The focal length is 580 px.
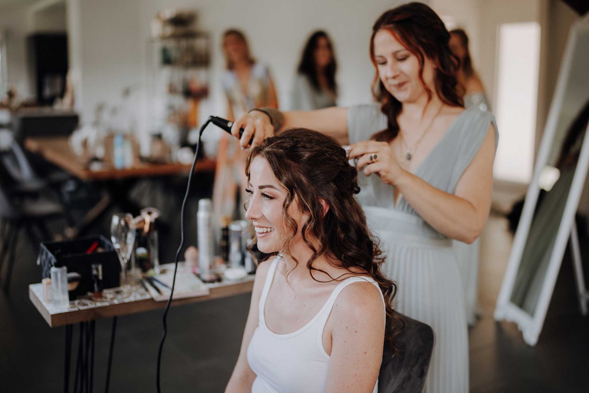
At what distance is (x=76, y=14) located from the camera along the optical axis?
8.98 metres

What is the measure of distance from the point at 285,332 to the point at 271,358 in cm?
6

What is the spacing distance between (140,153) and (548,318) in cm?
340

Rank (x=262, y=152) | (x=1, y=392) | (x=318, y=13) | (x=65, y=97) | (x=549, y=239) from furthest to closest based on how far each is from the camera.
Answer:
1. (x=65, y=97)
2. (x=318, y=13)
3. (x=549, y=239)
4. (x=1, y=392)
5. (x=262, y=152)

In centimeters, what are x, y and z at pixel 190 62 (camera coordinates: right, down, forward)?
(-152, -195, 843)

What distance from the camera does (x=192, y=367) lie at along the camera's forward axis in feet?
9.38

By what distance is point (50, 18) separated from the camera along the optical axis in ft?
42.5

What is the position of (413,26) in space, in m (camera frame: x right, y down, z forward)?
(0.32, -0.46, 1.57)

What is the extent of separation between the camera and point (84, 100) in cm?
923

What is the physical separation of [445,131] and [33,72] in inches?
520

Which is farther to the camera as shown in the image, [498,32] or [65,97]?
[65,97]

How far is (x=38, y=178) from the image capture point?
5.51 m

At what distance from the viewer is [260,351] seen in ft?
4.52

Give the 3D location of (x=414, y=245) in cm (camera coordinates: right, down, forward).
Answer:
(36, 15, 171)

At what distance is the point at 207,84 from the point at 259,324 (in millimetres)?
7173

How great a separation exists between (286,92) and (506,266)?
290 cm

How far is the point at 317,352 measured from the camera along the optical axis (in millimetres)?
1271

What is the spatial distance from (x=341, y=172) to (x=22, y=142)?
24.4 feet

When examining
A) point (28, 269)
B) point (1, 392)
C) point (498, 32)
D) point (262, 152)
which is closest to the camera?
point (262, 152)

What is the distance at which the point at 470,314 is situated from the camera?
11.0 ft

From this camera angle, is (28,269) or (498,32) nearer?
(28,269)

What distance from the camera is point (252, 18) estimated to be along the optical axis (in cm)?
689
